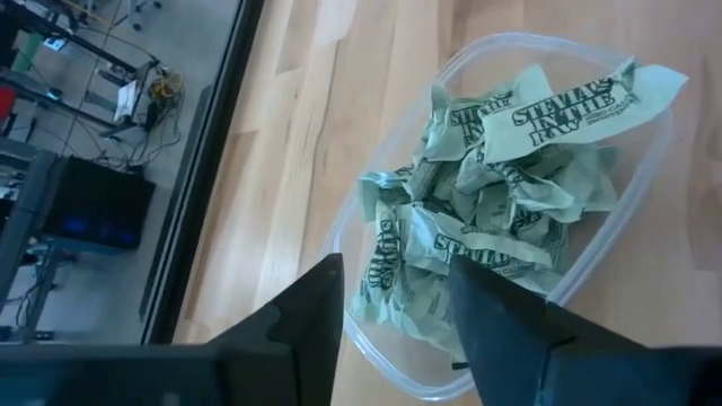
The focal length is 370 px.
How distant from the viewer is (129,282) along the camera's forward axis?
6.924 ft

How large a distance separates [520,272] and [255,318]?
0.100 meters

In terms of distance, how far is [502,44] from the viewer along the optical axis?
0.676 ft

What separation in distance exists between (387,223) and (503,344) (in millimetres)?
87

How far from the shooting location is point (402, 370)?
0.605 feet

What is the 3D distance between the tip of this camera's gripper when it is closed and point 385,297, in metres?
0.043

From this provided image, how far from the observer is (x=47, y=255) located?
7.454ft

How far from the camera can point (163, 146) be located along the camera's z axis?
238.8 cm

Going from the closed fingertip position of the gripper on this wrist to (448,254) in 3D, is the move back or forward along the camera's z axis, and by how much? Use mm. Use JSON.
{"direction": "forward", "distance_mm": 29}

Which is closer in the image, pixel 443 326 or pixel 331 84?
pixel 443 326

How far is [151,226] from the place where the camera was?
7.058 ft

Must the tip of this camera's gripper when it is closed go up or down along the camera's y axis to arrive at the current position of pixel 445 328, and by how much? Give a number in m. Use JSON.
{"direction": "down", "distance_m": 0.029}

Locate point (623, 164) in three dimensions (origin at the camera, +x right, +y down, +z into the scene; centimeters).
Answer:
(11.0, -1.8, 15.4)

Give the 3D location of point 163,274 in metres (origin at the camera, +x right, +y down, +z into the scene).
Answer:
(-0.176, 0.060, 0.318)

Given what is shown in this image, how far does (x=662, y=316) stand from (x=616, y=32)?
0.426ft

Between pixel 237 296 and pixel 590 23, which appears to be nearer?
pixel 590 23

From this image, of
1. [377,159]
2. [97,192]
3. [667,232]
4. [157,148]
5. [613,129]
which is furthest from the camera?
[157,148]

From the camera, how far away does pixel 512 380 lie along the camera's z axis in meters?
0.069

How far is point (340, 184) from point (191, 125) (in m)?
2.288

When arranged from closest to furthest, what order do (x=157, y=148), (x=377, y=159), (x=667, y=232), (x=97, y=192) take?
(x=667, y=232)
(x=377, y=159)
(x=97, y=192)
(x=157, y=148)

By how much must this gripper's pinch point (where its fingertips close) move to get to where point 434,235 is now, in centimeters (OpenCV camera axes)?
(1.7, -0.8, 3.2)

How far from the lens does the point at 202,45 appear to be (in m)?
2.502

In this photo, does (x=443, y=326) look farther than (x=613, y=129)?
Yes

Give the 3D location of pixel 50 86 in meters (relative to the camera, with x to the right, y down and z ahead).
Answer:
(-2.863, -1.095, 3.296)

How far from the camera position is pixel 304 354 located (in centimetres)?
6.1

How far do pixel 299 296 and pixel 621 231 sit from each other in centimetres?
13.8

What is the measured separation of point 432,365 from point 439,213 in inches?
3.11
